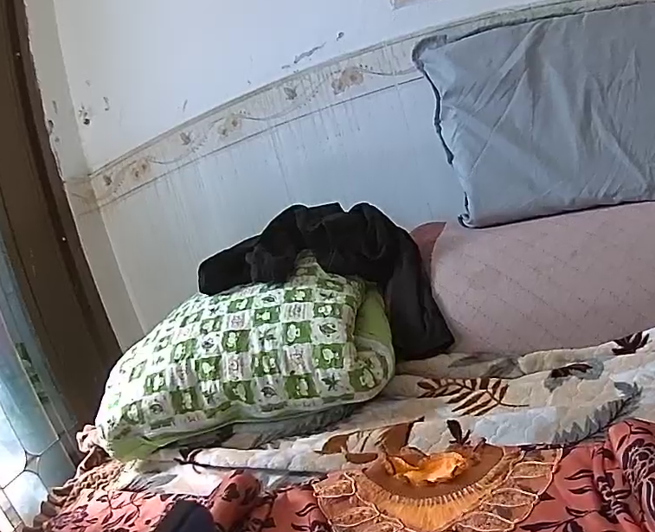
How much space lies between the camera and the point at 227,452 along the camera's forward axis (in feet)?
2.396

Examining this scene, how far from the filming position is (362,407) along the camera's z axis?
2.570 ft

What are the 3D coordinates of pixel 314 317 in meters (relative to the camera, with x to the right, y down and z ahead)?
(-0.019, 0.075, 0.780)

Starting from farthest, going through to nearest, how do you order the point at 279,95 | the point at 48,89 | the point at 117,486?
the point at 48,89 > the point at 279,95 > the point at 117,486

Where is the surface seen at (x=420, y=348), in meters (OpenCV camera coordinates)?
(0.143, 0.126, 0.804)

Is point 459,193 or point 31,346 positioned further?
point 31,346

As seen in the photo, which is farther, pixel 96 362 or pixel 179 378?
pixel 96 362

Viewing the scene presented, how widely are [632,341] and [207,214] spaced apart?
0.986m

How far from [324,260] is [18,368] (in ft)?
2.658

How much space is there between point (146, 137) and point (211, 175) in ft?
0.751

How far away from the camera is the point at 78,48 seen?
1.321m

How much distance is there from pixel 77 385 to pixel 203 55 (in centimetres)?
86.3

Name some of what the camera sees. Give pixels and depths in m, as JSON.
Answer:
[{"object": "pink quilted bolster", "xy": [623, 274], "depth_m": 0.696}, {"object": "grey pillow", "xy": [597, 110], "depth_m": 0.789}]

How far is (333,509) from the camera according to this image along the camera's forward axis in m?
0.549

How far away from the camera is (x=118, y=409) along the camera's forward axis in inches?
31.37

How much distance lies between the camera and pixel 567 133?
81.2cm

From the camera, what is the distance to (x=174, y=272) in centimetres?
138.2

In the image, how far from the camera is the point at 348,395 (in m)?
0.738
